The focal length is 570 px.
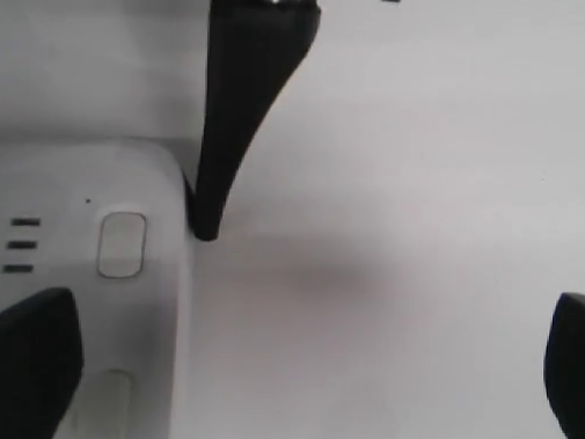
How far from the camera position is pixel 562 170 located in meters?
0.20

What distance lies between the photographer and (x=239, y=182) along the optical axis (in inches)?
7.56

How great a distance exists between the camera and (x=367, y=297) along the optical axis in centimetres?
18.2

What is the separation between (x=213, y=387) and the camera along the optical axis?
171 mm

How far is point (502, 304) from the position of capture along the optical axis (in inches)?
7.24

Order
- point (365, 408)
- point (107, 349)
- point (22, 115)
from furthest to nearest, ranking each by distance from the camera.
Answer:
point (22, 115) > point (365, 408) > point (107, 349)

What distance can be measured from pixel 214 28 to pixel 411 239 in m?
0.10

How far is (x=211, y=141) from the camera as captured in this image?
146mm

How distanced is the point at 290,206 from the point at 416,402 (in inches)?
2.85

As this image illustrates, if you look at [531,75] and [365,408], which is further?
[531,75]

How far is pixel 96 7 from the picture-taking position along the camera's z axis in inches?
8.22

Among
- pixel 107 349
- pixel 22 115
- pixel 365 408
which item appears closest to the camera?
pixel 107 349

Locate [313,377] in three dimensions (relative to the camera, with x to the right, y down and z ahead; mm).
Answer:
(6, 47, 174)

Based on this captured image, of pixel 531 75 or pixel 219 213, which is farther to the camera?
pixel 531 75

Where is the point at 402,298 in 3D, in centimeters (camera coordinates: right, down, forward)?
(3.5, 2.5, 18.3)

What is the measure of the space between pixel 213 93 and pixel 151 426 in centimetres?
8.2

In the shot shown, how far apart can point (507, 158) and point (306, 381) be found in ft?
0.34

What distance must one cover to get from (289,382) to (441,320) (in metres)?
0.05

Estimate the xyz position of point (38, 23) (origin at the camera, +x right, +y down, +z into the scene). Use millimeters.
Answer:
(-90, -70, 205)

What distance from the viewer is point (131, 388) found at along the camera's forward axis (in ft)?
0.47

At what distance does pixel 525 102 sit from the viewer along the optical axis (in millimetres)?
208

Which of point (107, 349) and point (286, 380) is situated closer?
point (107, 349)

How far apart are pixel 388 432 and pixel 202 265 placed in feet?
0.25
